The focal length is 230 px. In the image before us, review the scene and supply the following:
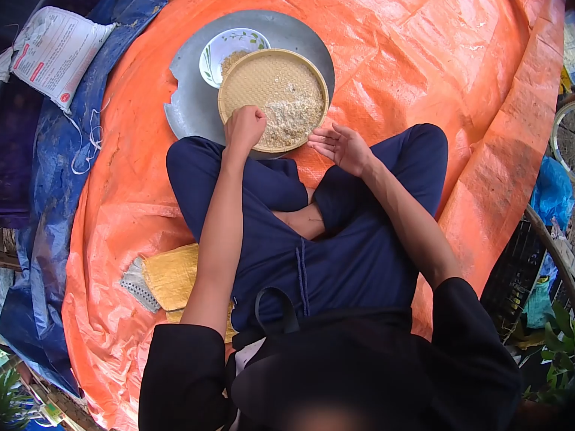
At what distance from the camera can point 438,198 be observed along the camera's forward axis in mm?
417

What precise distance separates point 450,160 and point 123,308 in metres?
1.296

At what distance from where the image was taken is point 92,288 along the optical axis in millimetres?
656

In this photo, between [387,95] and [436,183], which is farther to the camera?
[387,95]

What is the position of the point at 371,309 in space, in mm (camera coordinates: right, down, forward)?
(140, 156, 341)

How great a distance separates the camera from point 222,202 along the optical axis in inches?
15.40

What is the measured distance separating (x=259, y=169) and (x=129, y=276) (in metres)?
0.568

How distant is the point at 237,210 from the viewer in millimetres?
410

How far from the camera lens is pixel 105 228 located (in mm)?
623

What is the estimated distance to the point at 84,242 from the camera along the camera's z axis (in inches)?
25.70

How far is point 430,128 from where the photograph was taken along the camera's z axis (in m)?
0.424

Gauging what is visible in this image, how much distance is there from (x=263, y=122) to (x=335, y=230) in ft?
0.935

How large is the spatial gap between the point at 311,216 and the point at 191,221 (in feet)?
0.850

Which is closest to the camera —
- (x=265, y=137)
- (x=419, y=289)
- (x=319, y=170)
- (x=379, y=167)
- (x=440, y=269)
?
(x=440, y=269)

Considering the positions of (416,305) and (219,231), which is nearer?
(219,231)

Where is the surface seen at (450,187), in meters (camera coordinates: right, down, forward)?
(0.532, -0.083, 0.609)

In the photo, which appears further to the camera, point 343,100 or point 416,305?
point 343,100

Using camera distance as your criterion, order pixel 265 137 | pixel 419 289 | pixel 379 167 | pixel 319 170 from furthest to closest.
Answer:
pixel 319 170 → pixel 265 137 → pixel 419 289 → pixel 379 167

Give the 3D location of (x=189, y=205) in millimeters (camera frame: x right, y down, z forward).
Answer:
(-194, -19, 428)

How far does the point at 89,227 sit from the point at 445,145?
1176 mm

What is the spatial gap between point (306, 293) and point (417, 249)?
0.203 meters

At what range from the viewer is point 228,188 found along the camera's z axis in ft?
1.295

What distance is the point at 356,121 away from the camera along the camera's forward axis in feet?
1.935
